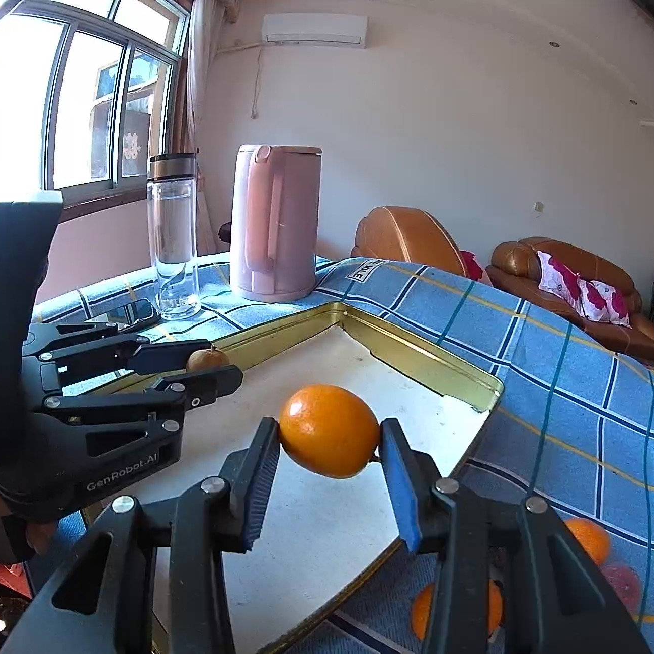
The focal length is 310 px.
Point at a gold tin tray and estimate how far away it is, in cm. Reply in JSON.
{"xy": [428, 364], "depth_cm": 27.4}
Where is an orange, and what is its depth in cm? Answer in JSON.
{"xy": [327, 427], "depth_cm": 10.4}
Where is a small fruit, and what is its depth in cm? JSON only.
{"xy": [201, 359], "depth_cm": 16.8}
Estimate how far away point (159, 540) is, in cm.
6.1
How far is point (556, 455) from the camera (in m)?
0.21
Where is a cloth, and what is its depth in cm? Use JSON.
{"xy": [584, 427], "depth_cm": 24.0}
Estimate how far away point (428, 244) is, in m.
1.22
